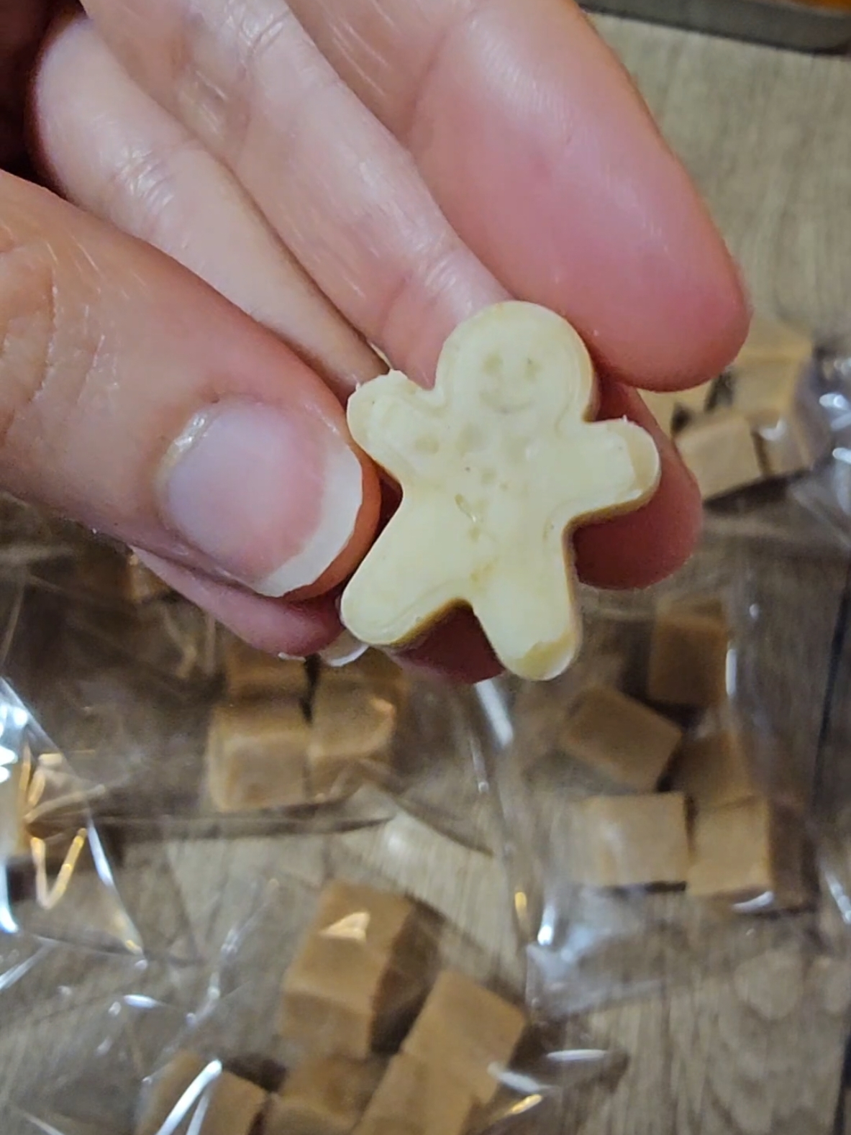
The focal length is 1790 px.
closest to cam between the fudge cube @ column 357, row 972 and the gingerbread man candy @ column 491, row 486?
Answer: gingerbread man candy
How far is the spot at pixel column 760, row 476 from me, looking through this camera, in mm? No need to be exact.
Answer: 215
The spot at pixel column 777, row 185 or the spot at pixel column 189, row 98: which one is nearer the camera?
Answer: spot at pixel column 189, row 98
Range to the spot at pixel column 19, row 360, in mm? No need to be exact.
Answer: 148
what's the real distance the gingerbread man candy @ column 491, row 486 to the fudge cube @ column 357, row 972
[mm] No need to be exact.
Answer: 66
